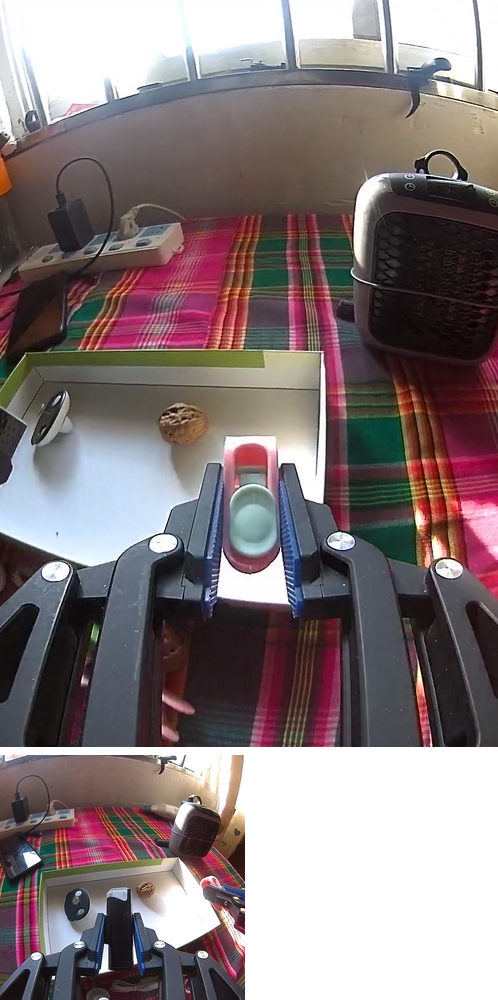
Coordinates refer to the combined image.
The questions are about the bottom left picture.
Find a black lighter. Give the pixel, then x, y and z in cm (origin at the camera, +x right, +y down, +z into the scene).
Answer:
(119, 927), at (-0.2, 3.6, 9.9)

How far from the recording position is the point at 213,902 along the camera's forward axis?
5.73 inches

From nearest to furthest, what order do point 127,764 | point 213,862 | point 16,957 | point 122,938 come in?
point 122,938
point 16,957
point 213,862
point 127,764

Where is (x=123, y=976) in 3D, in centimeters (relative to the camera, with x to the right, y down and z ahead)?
(0.2, 11.8, 14.0)

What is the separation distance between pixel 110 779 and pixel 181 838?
342 mm

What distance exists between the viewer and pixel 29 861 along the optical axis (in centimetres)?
22.6

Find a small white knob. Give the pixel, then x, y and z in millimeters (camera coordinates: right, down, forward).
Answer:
[99,997], at (-23, 124, 106)

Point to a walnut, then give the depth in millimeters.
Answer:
(145,889), 207 millimeters

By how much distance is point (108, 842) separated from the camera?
12.19 inches

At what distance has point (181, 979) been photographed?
0.157 ft

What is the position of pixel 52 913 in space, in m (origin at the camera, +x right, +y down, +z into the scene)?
(-0.097, 0.050, 0.178)

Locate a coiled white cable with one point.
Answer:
(135, 985)

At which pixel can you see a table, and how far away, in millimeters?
(81,847), 285 millimeters

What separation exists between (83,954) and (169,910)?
175 mm

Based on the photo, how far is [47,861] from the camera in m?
0.243

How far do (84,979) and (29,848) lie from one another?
262 mm

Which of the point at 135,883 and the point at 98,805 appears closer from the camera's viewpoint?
the point at 135,883

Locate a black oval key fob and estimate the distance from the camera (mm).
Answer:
[77, 904], 176 mm

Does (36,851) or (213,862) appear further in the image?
(213,862)

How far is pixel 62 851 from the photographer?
0.268 metres

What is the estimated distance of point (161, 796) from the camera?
1.710ft

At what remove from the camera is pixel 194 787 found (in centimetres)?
51.2

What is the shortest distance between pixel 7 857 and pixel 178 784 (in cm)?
66.0
